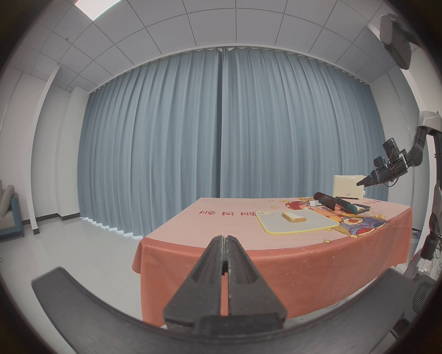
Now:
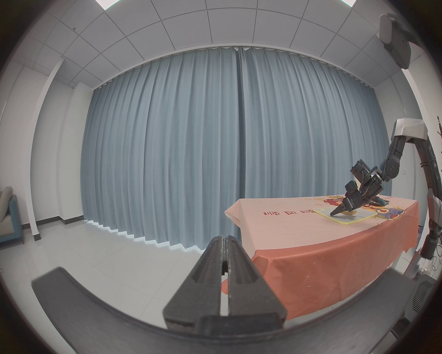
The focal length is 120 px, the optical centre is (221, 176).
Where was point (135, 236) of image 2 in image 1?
[124, 232]
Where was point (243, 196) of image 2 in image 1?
[219, 196]
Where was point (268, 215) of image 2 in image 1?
[201, 213]
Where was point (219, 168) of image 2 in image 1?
[196, 168]
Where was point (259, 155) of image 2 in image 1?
[236, 155]
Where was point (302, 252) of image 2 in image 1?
[174, 249]
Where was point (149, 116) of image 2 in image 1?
[136, 119]
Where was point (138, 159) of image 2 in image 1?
[126, 159]
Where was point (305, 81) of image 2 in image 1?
[290, 78]
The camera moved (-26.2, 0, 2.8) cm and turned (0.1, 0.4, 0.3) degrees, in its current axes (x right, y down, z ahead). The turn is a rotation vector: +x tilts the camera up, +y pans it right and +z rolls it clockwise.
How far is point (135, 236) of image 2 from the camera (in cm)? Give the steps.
Match in image 1: (124, 232)
Lens distortion: too large to triangulate
Depth ≈ 138.2 cm
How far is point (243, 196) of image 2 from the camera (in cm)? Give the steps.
Match in image 1: (219, 196)
Lens distortion: small
Corrected for the turn = (219, 196) rotated by (-0.1, -0.4, -0.3) degrees = (218, 196)
Shift in x = 218 − 243 = -25 px
Pixels from centre = 218 − 221 = -3 px
Depth = (focal length × move right − pixels from centre × move ahead) / shift = (120 × (-26.2) − (-3) × 2.8) / (-25) = (-3144 − (-8.4)) / (-25) = -3135.6 / (-25) = 125.4 cm
